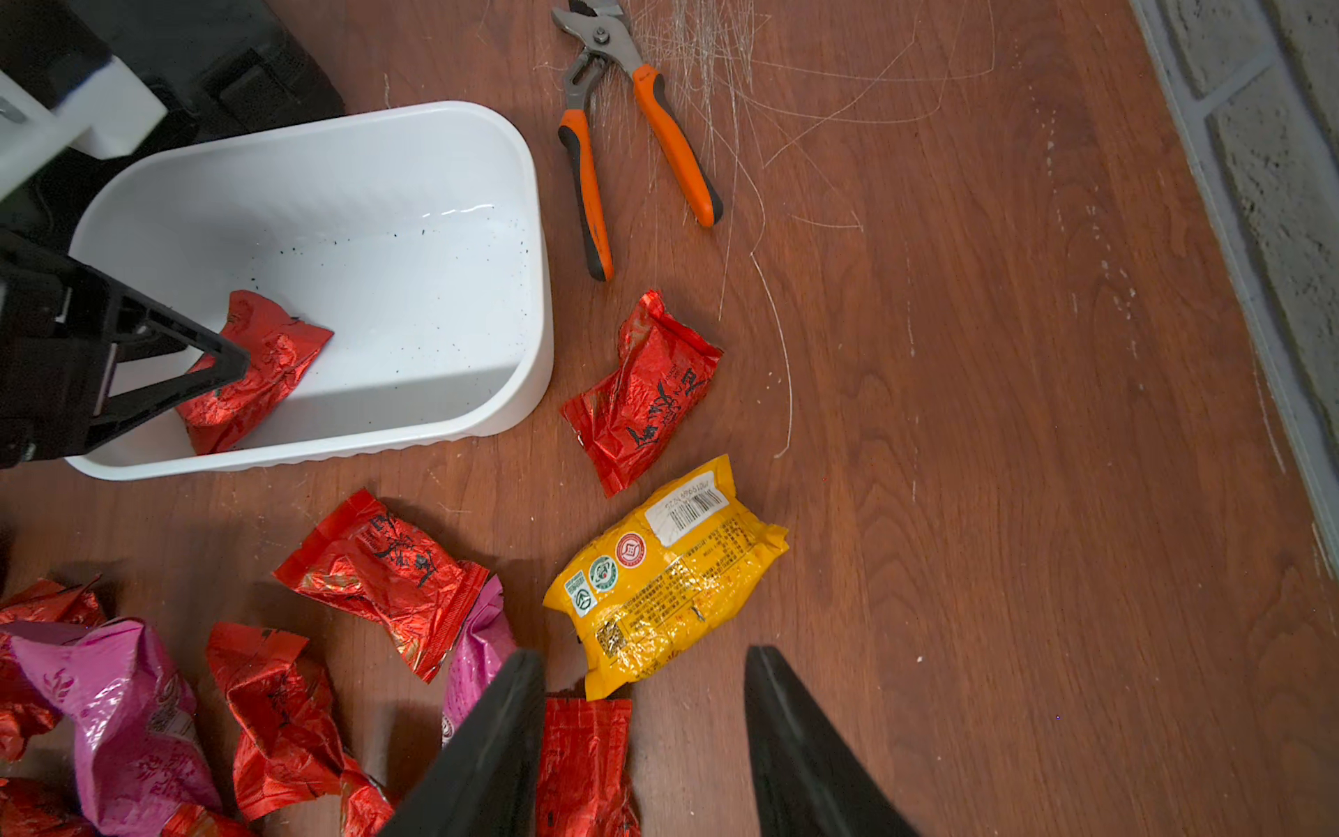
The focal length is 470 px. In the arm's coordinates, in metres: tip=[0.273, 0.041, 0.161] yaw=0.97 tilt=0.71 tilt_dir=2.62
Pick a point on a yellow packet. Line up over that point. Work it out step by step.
Yellow packet: at (666, 572)
Where the gripper would land: (668, 599)
Gap right in the picture: about -0.001 m
Gap up in the picture: about 0.010 m
Picture right, in the arm's axes = (cos(yaw), sin(yaw)) = (cos(0.97), sin(0.97)) = (0.565, 0.825)
Picture up, in the arm's axes = (-sin(yaw), cos(yaw)) = (-0.825, 0.565)
Move = gap right * picture right + gap up * picture up = -0.001 * (0.565, 0.825) + 0.010 * (-0.825, 0.565) = (-0.009, 0.005) m
Goal = tip + move = (0.273, 0.041) + (-0.009, 0.005) = (0.264, 0.046) m
Length of the move = sqrt((-0.009)^2 + 0.005^2) = 0.010 m
Lined up before moving (within 0.02 m)? 0.010 < 0.02, so yes
